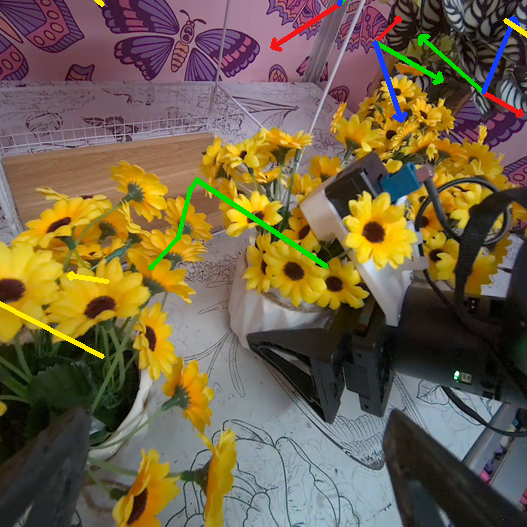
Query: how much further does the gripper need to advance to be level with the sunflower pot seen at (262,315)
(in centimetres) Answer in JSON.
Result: {"result_cm": 11.2}
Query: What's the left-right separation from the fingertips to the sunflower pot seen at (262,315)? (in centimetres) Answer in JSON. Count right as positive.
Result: {"right_cm": 1.8}
